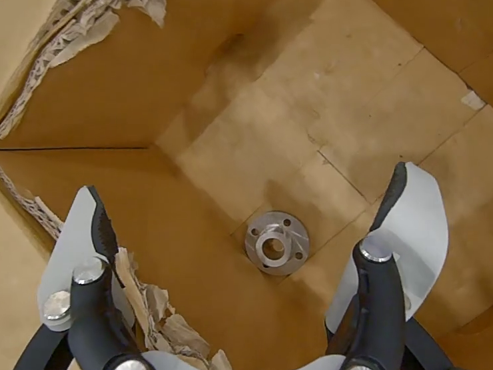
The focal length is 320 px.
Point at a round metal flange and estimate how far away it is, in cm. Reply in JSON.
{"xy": [277, 237], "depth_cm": 27.6}
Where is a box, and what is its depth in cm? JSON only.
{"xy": [185, 93], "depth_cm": 28.7}
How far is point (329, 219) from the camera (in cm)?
27.6
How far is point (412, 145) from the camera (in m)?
0.252
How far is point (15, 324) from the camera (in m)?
0.168
